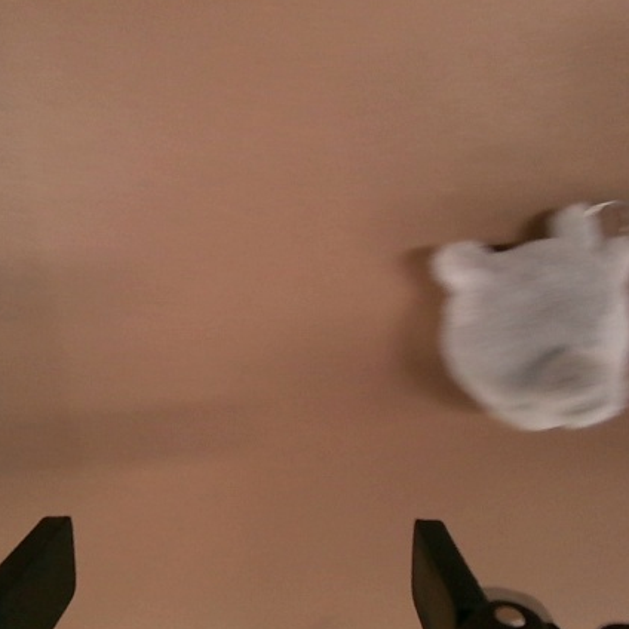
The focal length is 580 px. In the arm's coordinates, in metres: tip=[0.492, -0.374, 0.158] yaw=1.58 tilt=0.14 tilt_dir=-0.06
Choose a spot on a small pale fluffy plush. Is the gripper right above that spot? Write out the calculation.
Small pale fluffy plush: pixel (543, 324)
Where the gripper would land: (262, 380)
Error right in the image: about 0.132 m
Error up in the image: about 0.041 m
Image right, in the arm's axes = (cos(yaw), sin(yaw)) = (cos(1.58), sin(1.58)) = (-0.009, 1.000)
Image up, in the arm's axes = (-sin(yaw), cos(yaw)) = (-1.000, -0.009)
Move = error right * image right + error up * image up = 0.132 * (-0.009, 1.000) + 0.041 * (-1.000, -0.009) = (-0.042, 0.132) m
New position = tip + move = (0.492, -0.374) + (-0.042, 0.132) = (0.450, -0.242) m
Length of the move = sqrt((-0.042)^2 + 0.132^2) = 0.139 m
Lined up (within 0.02 m)? 0.139 >= 0.02, so no
